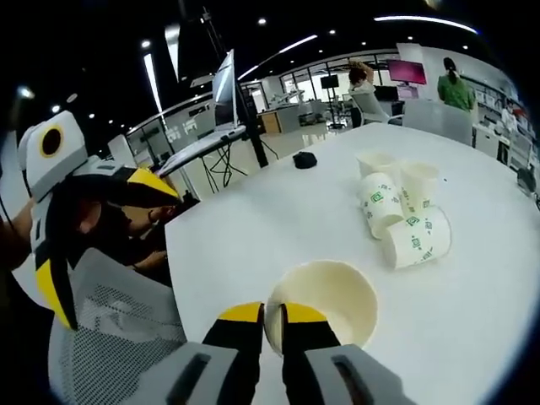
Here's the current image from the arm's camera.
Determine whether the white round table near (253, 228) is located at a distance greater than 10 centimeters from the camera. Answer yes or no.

yes

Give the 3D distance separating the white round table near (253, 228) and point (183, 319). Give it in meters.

~0.205 meters

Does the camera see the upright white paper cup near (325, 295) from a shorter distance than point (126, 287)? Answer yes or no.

yes

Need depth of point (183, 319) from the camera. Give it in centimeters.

Estimated at 20.6 centimeters.

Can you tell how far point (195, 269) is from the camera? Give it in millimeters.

I'd say 284 millimeters.

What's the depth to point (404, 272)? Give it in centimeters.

Somewhere near 17.2 centimeters.

